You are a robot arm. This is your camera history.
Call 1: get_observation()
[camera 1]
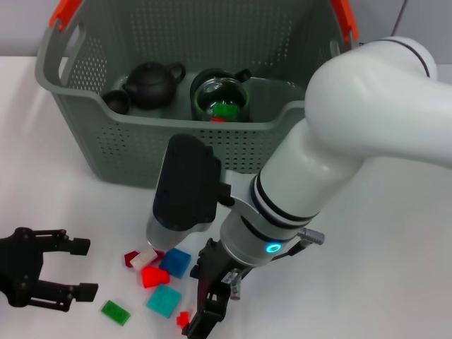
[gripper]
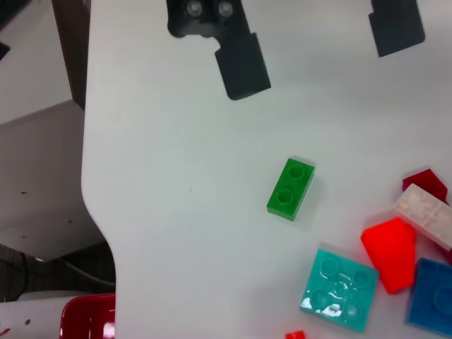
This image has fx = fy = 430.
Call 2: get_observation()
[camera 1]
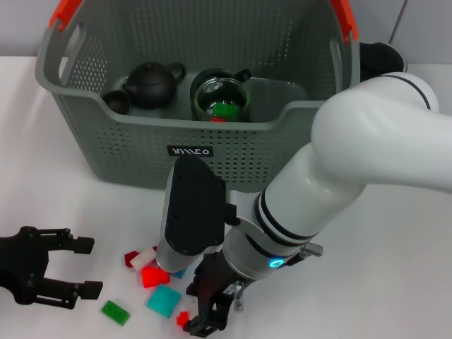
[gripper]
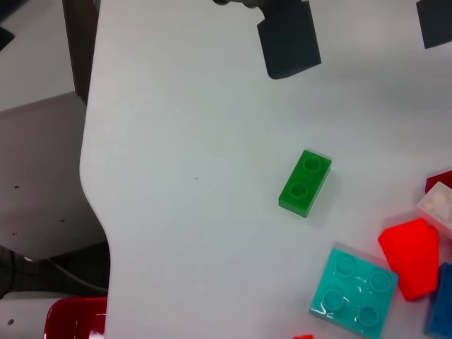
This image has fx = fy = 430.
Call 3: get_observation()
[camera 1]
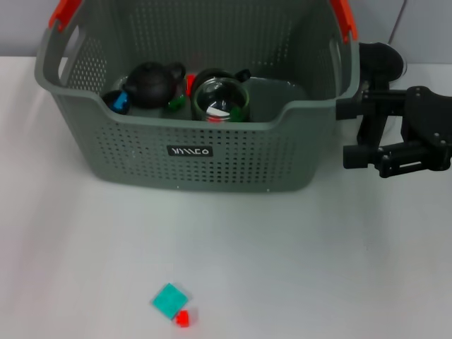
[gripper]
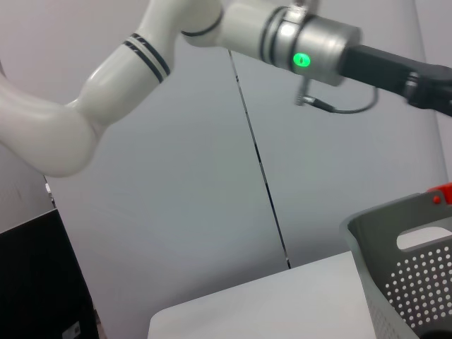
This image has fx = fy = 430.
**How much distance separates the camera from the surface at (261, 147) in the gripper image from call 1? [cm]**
It's 25.5 centimeters away.

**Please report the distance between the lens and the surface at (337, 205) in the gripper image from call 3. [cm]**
I'd say 86.7 centimeters.

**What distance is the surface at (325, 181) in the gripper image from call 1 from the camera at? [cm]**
Maybe 24.1 centimeters.

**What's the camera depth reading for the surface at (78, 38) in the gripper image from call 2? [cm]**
Roughly 61.9 centimeters from the viewpoint.

